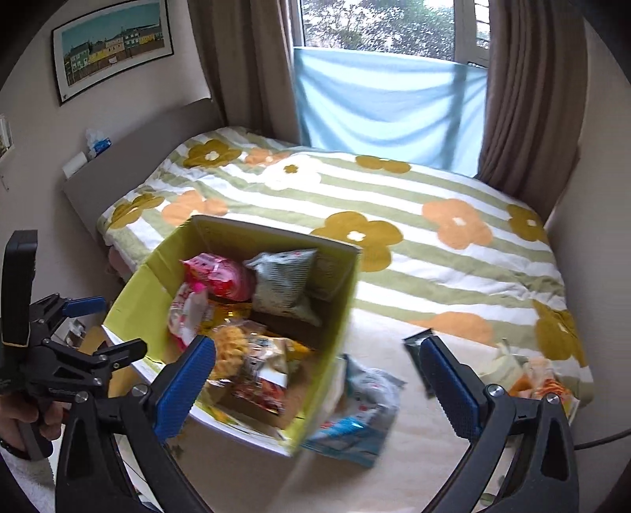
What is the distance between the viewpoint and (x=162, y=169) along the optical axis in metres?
1.012

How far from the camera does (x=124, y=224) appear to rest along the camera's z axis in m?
0.700

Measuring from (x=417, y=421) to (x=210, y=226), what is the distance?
446 mm

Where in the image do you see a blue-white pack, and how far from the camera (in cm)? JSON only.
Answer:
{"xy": [355, 414], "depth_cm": 21.9}

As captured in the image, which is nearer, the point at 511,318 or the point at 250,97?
the point at 511,318

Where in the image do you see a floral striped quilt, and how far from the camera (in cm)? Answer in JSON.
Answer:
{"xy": [394, 205], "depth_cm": 85.1}

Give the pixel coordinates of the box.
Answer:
(331, 328)

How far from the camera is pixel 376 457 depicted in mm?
231

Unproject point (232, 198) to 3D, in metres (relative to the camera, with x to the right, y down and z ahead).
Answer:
(-0.350, -0.302, 0.949)

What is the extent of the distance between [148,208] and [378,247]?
875mm

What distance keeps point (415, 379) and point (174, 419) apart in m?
0.328

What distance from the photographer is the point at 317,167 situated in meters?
1.036

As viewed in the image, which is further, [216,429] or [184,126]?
[184,126]

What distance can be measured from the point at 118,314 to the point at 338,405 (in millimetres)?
328

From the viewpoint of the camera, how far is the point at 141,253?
668 millimetres

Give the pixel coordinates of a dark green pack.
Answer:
(413, 351)

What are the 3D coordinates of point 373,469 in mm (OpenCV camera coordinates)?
(75, 259, 228)

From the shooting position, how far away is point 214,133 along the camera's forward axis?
1.186 m

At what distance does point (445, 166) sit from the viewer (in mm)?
1205

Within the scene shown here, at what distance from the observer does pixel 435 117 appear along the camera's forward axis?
3.342 ft

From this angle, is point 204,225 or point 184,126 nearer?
point 204,225
